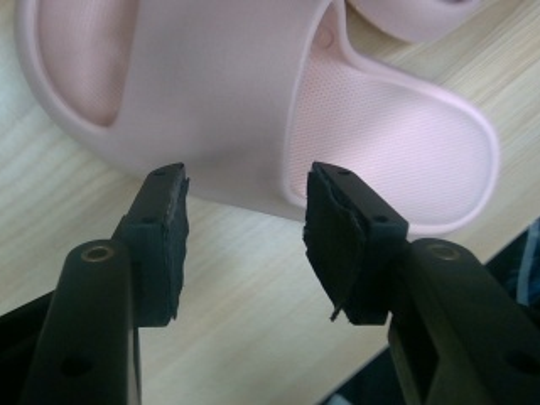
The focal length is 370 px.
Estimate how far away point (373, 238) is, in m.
0.081
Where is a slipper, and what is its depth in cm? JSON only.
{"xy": [228, 86], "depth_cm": 15.0}
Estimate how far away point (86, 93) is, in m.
0.176
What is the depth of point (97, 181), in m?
0.199
